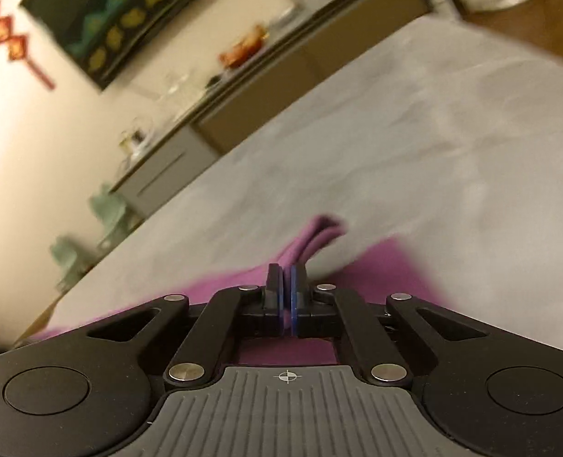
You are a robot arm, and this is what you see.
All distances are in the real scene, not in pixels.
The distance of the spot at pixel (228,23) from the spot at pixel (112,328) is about 68.7 inches.
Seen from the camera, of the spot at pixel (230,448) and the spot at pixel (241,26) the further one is the spot at pixel (241,26).
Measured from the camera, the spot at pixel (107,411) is 1.9 inches away.
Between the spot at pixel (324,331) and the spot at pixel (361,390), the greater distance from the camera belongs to the spot at pixel (324,331).
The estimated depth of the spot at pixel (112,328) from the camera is 3.1 inches.
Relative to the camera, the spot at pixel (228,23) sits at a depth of 57.7 inches.
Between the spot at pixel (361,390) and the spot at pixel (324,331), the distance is 1.5 inches.
